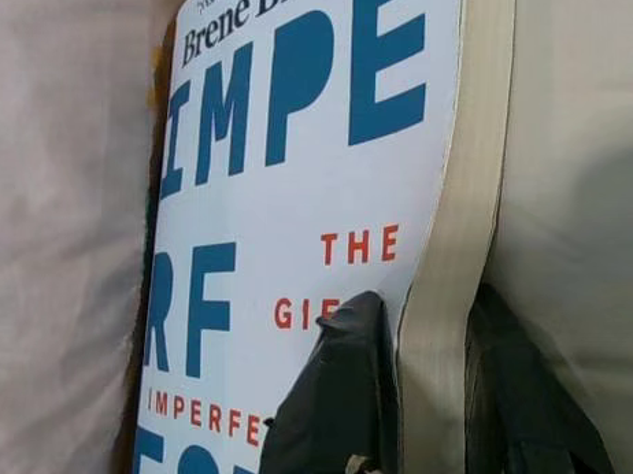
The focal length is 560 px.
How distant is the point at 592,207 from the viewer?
3.45 inches

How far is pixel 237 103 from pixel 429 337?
0.10m

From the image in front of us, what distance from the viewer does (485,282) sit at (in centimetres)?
10.1

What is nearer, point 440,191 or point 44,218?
point 440,191

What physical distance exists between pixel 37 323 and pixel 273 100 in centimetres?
12.7

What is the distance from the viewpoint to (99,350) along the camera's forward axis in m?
0.23

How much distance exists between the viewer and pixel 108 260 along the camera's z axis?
0.764 feet

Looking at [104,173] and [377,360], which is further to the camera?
[104,173]

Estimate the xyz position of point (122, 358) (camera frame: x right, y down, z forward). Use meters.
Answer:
(-0.080, 0.051, 0.238)

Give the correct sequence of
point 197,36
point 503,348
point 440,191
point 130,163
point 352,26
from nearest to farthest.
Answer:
point 503,348 → point 440,191 → point 352,26 → point 197,36 → point 130,163

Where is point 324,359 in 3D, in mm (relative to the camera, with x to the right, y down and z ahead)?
(1, 17, 79)

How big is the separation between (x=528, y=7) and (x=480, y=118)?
0.02 meters

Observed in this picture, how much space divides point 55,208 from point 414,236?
162mm

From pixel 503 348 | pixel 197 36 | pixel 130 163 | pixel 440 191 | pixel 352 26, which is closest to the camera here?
pixel 503 348

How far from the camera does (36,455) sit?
20.6 centimetres

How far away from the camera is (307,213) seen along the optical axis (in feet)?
0.44

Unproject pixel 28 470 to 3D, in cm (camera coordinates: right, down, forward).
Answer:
(-10.1, 8.2, 20.3)

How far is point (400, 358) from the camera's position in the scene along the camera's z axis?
90 millimetres

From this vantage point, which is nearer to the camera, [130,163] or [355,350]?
[355,350]

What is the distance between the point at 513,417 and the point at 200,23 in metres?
0.18

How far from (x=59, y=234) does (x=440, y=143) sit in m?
0.17

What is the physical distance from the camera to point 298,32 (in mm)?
146

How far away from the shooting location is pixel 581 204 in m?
0.09
